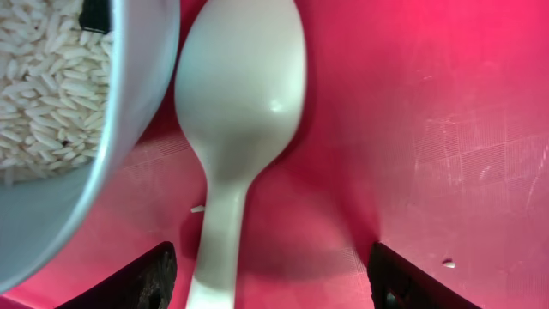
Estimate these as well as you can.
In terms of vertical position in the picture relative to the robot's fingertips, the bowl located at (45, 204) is further up.
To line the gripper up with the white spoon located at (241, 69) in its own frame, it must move 6.0cm up.
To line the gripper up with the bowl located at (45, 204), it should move 5.8cm to the left and 3.0cm up.
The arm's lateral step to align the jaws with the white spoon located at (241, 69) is 0.8cm to the left.
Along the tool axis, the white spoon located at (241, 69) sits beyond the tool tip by 0.5cm.
